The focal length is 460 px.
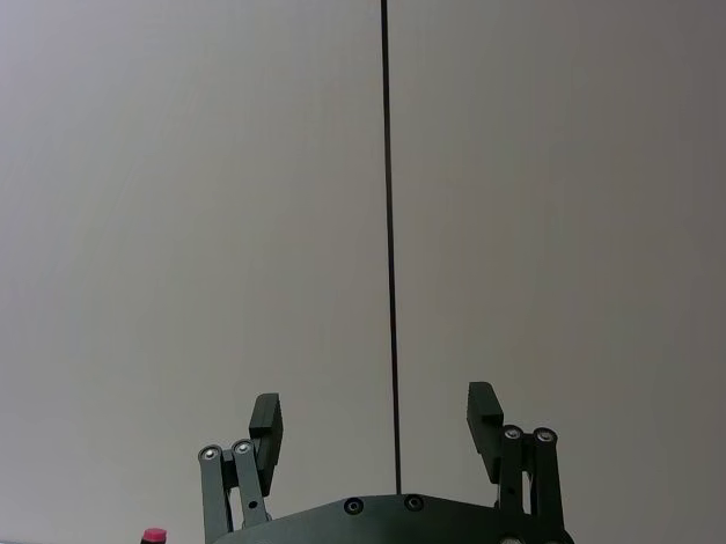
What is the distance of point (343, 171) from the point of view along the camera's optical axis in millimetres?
331

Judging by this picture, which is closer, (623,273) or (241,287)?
(623,273)

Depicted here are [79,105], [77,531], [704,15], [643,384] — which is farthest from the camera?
[77,531]

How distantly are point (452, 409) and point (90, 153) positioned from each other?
14.03 inches

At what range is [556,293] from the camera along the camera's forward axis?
31.8cm

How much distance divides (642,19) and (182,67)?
0.31m

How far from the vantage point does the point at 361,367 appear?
36.4 cm

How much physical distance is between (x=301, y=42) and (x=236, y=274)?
181 mm

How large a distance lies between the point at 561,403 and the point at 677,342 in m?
0.09

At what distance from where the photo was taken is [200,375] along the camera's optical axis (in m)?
0.40

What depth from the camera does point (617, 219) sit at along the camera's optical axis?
29.8cm

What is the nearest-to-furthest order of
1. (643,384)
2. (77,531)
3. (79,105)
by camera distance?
(643,384), (79,105), (77,531)

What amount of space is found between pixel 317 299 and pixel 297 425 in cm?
11.6

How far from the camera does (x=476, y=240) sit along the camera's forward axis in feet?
1.05

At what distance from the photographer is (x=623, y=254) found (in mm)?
302

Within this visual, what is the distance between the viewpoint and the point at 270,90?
0.33 meters

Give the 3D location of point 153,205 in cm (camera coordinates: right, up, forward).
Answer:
(-17.0, 5.4, 36.9)

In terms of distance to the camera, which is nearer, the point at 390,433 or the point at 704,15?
the point at 704,15

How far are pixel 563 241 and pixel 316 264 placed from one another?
178 mm

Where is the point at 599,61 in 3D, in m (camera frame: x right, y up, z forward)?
(0.146, 0.130, 0.279)

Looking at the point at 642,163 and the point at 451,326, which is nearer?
the point at 642,163

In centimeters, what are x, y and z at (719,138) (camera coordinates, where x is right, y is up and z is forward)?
(21.7, 8.1, 27.5)

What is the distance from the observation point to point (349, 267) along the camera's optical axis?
347mm
